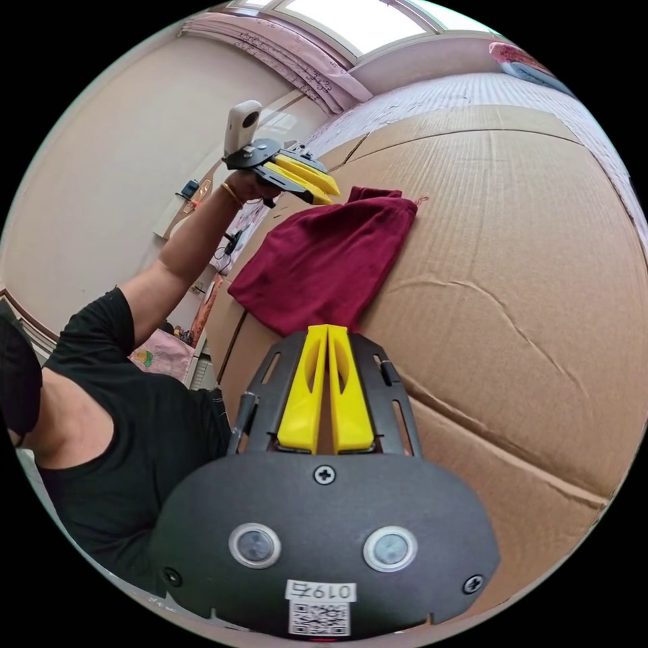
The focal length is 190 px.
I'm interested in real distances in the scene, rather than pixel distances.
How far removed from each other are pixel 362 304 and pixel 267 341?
29.4cm

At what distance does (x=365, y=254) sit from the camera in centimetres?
31.5

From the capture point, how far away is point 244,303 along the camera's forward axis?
647 millimetres

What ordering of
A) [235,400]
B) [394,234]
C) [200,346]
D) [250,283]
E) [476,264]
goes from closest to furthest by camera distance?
[476,264]
[394,234]
[235,400]
[250,283]
[200,346]

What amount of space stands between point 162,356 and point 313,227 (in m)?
1.860

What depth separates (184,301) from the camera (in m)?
1.901

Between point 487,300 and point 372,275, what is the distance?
174 millimetres

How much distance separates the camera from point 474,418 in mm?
143

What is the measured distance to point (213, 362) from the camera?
80.0 centimetres

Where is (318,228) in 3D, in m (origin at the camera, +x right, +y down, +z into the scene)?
(-0.016, -0.283, 0.488)

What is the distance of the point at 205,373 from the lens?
1658 millimetres

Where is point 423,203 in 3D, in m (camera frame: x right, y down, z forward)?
(0.194, -0.244, 0.290)

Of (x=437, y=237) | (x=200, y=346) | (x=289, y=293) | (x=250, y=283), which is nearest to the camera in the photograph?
(x=437, y=237)

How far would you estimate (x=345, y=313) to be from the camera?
300 mm

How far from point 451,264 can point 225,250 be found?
1866 mm

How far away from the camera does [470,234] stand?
8.23 inches

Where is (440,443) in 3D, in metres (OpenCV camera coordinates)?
(0.124, 0.122, 0.157)

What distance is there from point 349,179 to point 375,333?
606 millimetres

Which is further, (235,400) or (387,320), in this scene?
(235,400)

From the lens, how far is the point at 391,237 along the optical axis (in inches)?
11.62

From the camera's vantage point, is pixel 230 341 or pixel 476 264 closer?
pixel 476 264

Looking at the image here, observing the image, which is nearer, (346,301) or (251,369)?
(346,301)

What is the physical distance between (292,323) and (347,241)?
0.663ft
